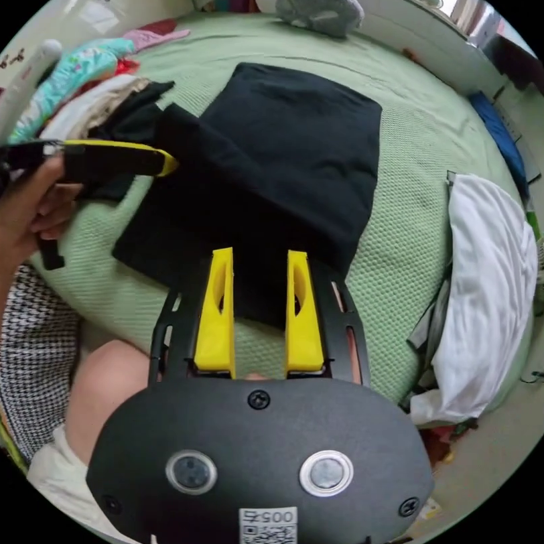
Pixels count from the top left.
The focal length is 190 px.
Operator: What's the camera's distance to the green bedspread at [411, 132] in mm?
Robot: 235 millimeters from the camera.
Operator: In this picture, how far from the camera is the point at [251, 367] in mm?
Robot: Close to 174 millimeters.
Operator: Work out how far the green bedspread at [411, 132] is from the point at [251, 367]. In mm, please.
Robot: They're about 466 millimeters apart.
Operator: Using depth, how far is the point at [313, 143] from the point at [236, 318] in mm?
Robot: It's about 239 millimeters.
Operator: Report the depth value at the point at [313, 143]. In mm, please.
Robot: Depth: 210 millimeters.
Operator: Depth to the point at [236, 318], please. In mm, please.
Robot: The point at [236, 318] sits about 180 millimeters away.
